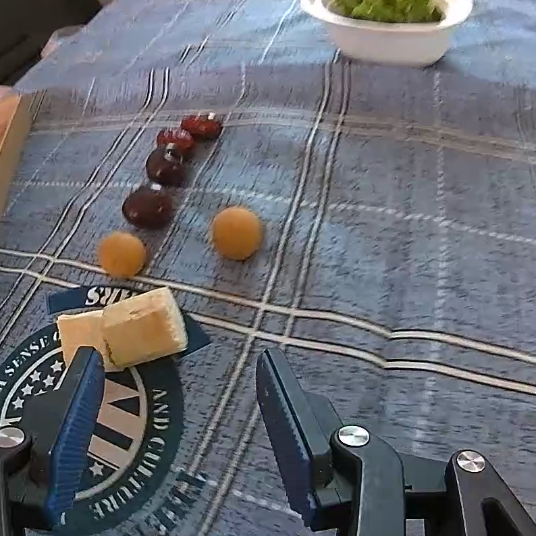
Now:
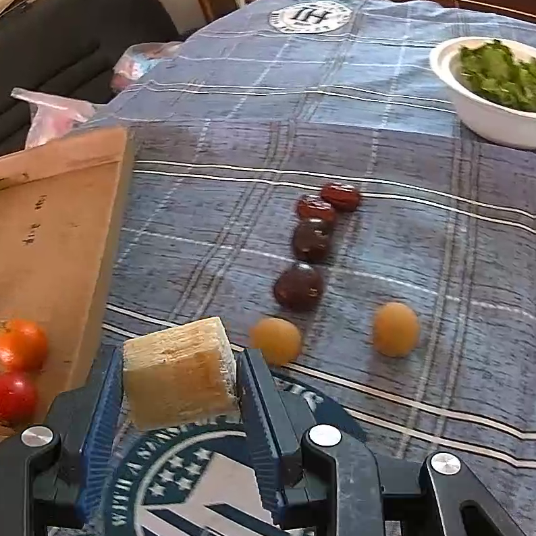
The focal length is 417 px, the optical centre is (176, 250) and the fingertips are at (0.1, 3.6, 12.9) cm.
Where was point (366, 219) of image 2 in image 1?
[226, 144]
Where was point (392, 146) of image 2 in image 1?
[262, 79]
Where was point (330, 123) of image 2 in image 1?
[206, 68]
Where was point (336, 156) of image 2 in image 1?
[208, 95]
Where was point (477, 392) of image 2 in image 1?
[330, 289]
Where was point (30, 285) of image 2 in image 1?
out of view
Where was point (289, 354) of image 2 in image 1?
[135, 266]
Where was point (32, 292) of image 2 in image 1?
out of view
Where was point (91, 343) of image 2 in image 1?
out of view
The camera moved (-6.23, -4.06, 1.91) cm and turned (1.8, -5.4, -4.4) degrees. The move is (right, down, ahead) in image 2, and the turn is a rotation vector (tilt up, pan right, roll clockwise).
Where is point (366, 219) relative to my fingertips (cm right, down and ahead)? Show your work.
Same point in image 1: (226, 144)
Lens distortion: too large to triangulate
Estimated depth ≈ 26.3 cm
Right of the camera ≈ 12.9 cm
Down from the camera ≈ -2.1 cm
Offset = (right, down, depth) − fingertips = (12.9, -2.1, 26.3) − (0.1, 3.6, 12.9) = (12.8, -5.7, 13.4) cm
Is that point where the fingertips would close? no
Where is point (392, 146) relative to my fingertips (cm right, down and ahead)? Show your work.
Same point in image 1: (262, 79)
Lens distortion: too large to triangulate
Estimated depth ≈ 28.8 cm
Right of the camera ≈ 16.9 cm
Down from the camera ≈ -8.2 cm
Offset = (right, down, depth) − fingertips = (16.9, -8.2, 28.8) − (0.1, 3.6, 12.9) = (16.8, -11.8, 15.9) cm
Is that point where the fingertips would close? no
